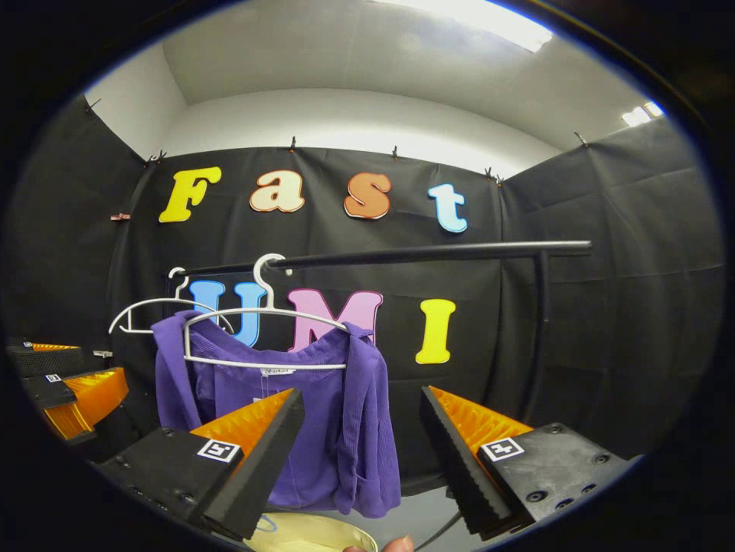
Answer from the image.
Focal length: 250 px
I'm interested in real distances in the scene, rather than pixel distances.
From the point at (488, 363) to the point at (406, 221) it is 79.9 cm.
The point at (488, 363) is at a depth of 93.9 cm.
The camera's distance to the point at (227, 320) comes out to 76.9 cm.
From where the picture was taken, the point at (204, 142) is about 113.2 cm away.
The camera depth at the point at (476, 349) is 93.9 cm.
